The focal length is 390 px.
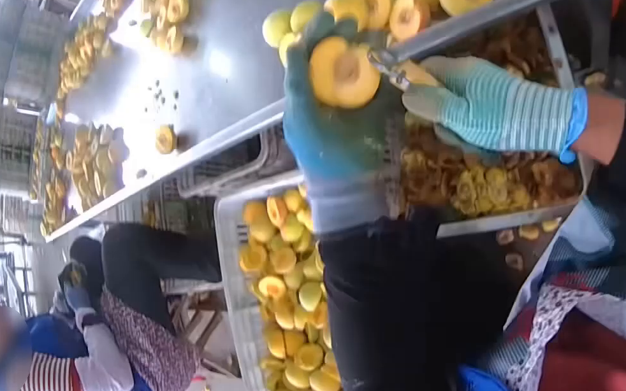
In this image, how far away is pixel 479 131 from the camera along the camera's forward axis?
0.27 m

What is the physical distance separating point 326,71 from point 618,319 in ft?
0.95

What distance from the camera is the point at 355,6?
0.45 m

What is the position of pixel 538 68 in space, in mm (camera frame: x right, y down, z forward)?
(424, -234, 625)

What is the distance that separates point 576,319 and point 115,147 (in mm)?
1076

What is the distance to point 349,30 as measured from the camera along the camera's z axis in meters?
0.31

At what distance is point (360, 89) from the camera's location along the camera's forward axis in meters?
0.31

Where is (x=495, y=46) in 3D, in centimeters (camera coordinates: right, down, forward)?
(33.5, -27.4, 63.4)

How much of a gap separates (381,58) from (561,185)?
39.9 centimetres

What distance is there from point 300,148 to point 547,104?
0.625 ft

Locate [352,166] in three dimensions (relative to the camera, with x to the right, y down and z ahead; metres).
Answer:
(0.031, -0.023, 0.309)

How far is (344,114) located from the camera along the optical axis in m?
0.32

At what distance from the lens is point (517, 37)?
0.62 m

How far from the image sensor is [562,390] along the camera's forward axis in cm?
19.4

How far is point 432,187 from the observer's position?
2.116 feet

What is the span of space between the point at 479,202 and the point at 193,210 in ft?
2.93

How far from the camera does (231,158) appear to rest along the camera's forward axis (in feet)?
3.44
